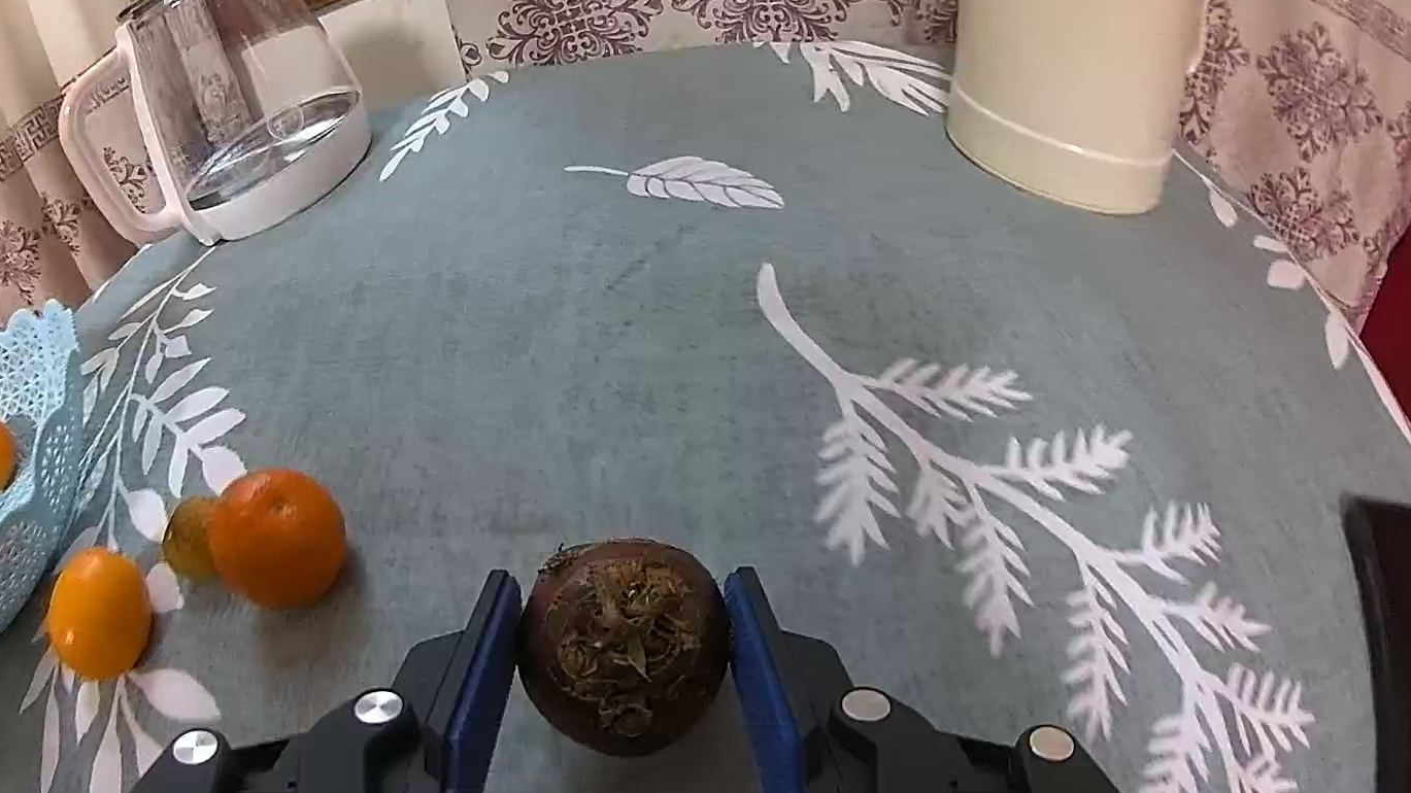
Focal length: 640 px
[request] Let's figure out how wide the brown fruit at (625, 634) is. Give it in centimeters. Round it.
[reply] Around 4 centimeters across.
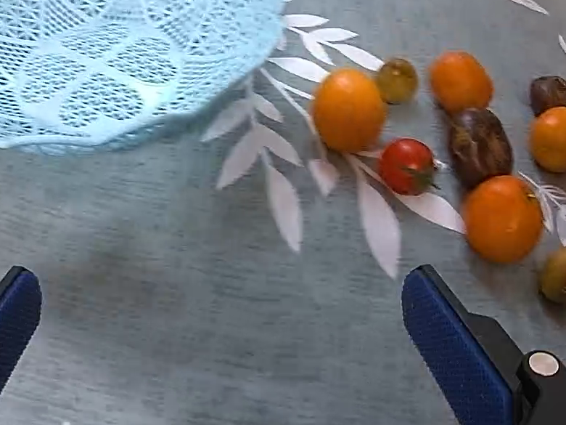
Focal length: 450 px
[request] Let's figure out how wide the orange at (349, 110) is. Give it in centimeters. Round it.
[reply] Around 4 centimeters across.
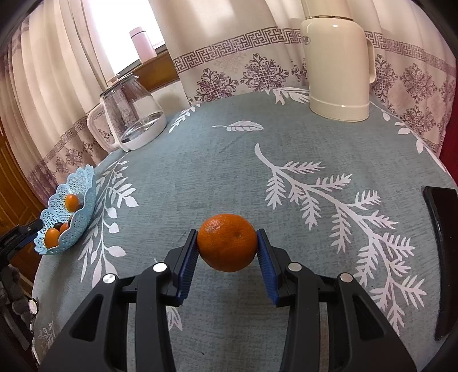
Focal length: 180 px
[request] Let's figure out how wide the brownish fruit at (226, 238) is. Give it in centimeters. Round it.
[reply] Around 4 centimeters across.
